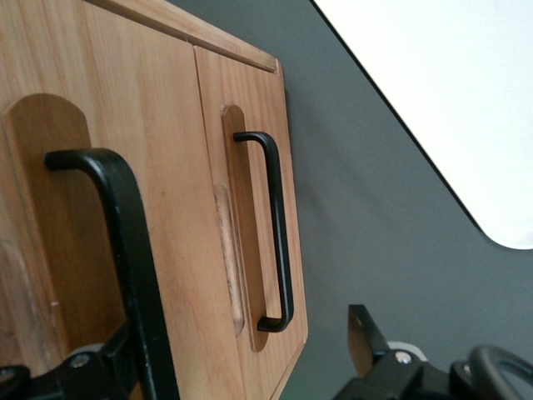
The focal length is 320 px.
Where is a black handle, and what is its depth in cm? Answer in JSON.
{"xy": [110, 172], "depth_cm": 11.3}
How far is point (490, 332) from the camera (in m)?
0.327
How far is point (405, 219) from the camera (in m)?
0.339
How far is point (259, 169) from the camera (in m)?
0.284
